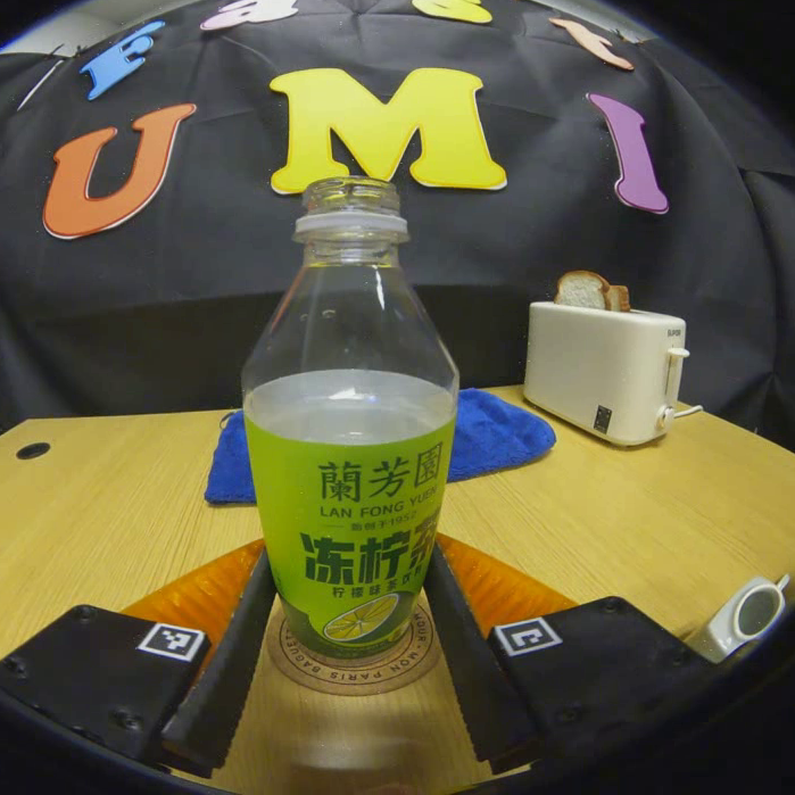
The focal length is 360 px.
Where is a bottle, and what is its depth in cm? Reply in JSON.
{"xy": [352, 378], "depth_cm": 8.5}
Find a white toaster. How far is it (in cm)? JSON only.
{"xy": [604, 355], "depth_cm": 29.8}
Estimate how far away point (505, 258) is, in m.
0.444
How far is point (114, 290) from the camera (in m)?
0.436
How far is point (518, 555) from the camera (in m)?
0.184
